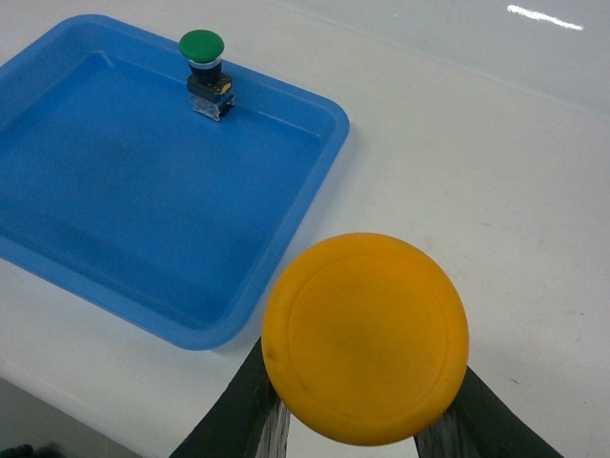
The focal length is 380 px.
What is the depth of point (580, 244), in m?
0.356
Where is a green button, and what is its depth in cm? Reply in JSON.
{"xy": [202, 47], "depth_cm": 32.5}
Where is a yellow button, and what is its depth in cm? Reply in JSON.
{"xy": [365, 326], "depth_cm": 6.9}
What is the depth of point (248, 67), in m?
0.434
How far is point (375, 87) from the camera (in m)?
0.434
